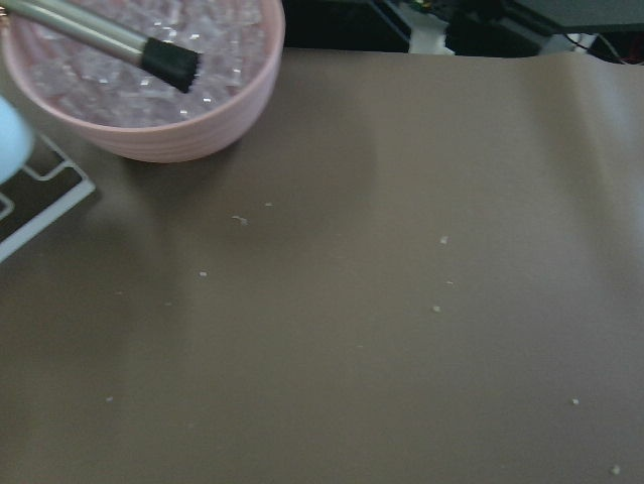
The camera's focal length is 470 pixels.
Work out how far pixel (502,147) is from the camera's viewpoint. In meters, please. 0.428 meters.
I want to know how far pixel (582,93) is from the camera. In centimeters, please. 45.9 centimeters.
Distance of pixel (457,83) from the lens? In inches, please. 18.0 inches.
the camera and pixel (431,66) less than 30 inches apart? Yes.
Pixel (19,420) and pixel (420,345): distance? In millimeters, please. 286 millimeters.
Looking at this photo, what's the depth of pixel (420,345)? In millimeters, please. 350 millimeters.
